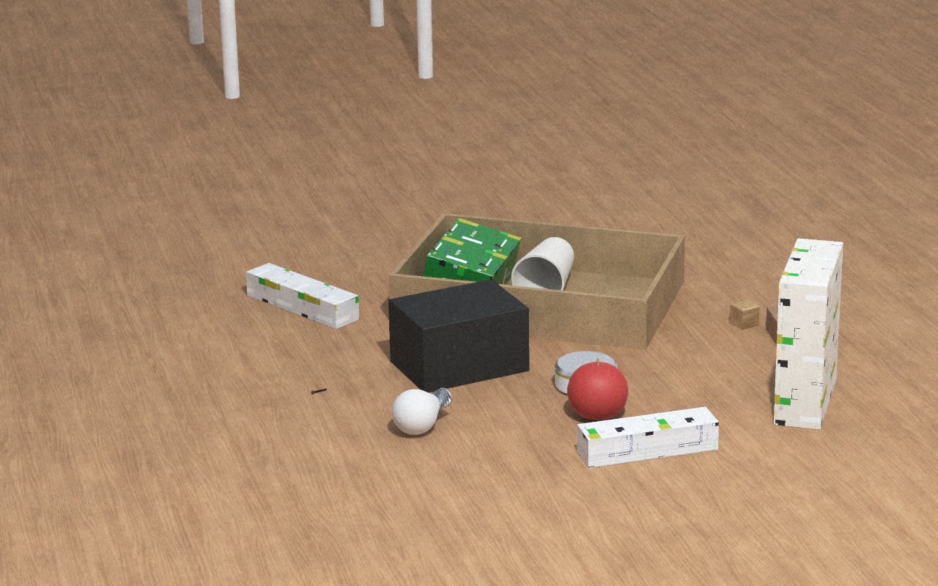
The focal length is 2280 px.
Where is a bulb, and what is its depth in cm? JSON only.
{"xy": [419, 409], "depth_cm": 294.7}
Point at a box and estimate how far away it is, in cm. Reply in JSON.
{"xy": [303, 295], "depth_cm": 333.1}
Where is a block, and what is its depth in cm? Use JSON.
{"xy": [744, 314], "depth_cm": 326.8}
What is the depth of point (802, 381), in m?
2.956
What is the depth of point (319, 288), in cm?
334.3
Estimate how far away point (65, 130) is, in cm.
415.8
